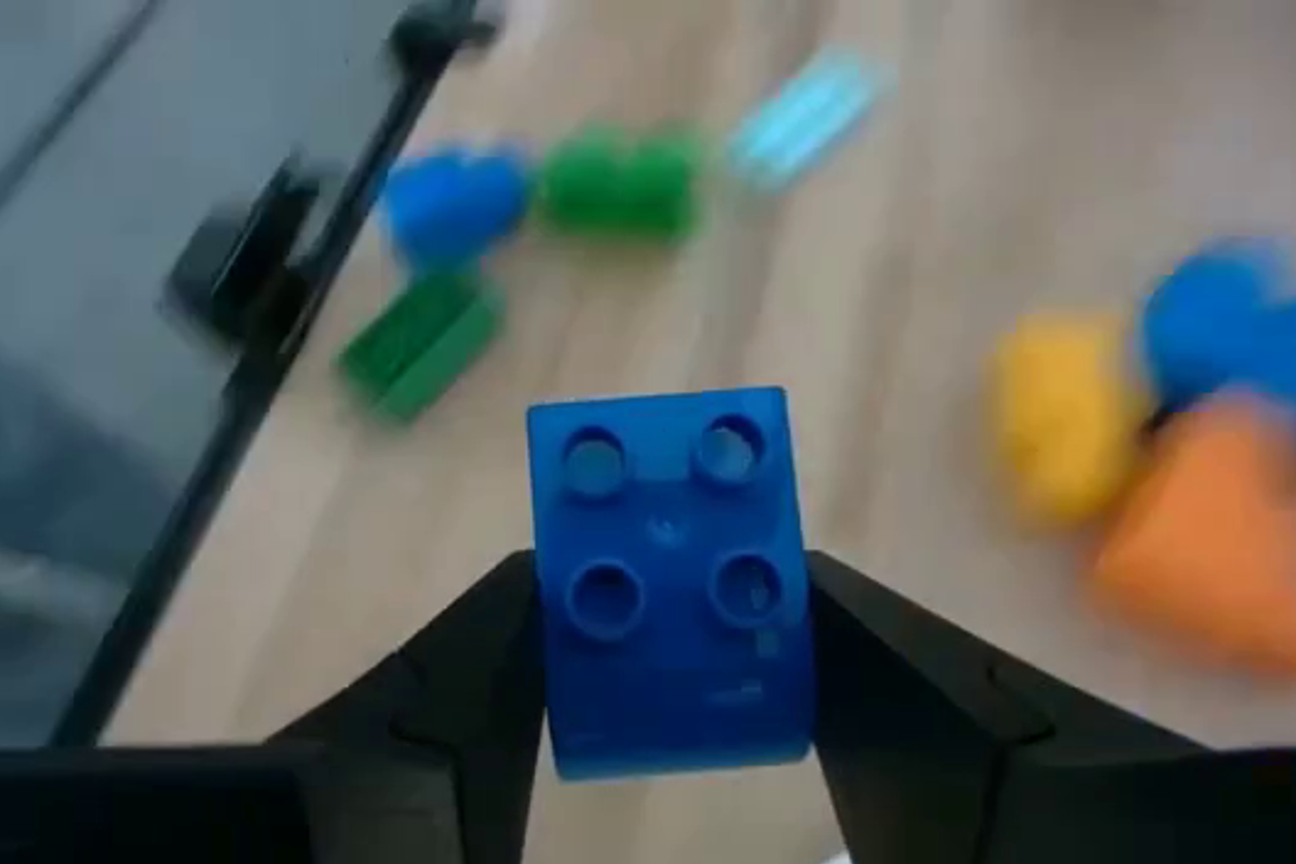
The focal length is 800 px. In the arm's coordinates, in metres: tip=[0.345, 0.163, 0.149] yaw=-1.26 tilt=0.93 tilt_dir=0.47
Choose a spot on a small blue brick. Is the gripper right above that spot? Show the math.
Small blue brick: at (663, 479)
Spot straight below the gripper: (664, 580)
Error right in the image ~ 0.002 m
Error up in the image ~ 0.004 m
Image right, in the arm's axes = (cos(yaw), sin(yaw)) = (cos(-1.26), sin(-1.26)) = (0.306, -0.952)
Image up, in the arm's axes = (-sin(yaw), cos(yaw)) = (0.952, 0.306)
Move = error right * image right + error up * image up = 0.002 * (0.306, -0.952) + 0.004 * (0.952, 0.306) = (0.004, -0.001) m
Goal = tip + move = (0.345, 0.163) + (0.004, -0.001) = (0.349, 0.162) m
Distance to move = sqrt(0.004**2 + (-0.001)**2) = 0.004 m
Lined up (within 0.02 m)? 0.004 < 0.02, so yes
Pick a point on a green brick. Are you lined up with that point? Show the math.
Green brick: at (406, 357)
Spot straight below the gripper: (664, 580)
Error right in the image ~ -0.104 m
Error up in the image ~ 0.141 m
Image right, in the arm's axes = (cos(yaw), sin(yaw)) = (cos(-1.26), sin(-1.26)) = (0.306, -0.952)
Image up, in the arm's axes = (-sin(yaw), cos(yaw)) = (0.952, 0.306)
Move = error right * image right + error up * image up = -0.104 * (0.306, -0.952) + 0.141 * (0.952, 0.306) = (0.102, 0.142) m
Goal = tip + move = (0.345, 0.163) + (0.102, 0.142) = (0.447, 0.305) m
Distance to move = sqrt(0.102**2 + 0.142**2) = 0.175 m
Lined up (within 0.02 m)? 0.175 >= 0.02, so no
